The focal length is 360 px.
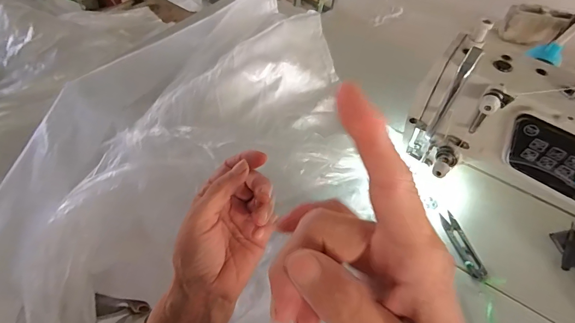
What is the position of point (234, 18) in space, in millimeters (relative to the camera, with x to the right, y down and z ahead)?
(-105, -281, 711)

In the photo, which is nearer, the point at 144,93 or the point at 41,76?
the point at 144,93

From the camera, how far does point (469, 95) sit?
357mm

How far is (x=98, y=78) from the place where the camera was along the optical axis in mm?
594

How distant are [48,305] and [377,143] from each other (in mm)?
628

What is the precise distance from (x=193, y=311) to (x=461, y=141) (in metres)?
0.319

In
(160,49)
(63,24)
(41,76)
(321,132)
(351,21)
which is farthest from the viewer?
(351,21)

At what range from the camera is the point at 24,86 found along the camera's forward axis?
37.84 inches

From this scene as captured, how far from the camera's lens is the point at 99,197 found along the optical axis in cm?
49.5

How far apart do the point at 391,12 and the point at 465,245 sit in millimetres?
1975

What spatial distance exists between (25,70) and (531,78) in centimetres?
120.6

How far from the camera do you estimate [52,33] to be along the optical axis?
1.048 m

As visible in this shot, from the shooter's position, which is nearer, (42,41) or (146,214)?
(146,214)

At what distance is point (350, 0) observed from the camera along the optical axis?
2152 mm

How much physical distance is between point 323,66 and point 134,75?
321 millimetres

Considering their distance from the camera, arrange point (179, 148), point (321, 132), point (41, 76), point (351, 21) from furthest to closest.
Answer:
point (351, 21), point (41, 76), point (321, 132), point (179, 148)

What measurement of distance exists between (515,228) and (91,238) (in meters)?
0.589

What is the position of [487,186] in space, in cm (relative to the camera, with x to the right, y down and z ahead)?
(29.6, 3.7, 53.6)

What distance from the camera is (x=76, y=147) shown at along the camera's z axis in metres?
0.583

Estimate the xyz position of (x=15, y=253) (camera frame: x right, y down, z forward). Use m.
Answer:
(-0.440, 0.150, 0.585)

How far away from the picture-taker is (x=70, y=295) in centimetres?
55.6

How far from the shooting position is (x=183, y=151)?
0.489m

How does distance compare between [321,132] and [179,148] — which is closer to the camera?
[179,148]
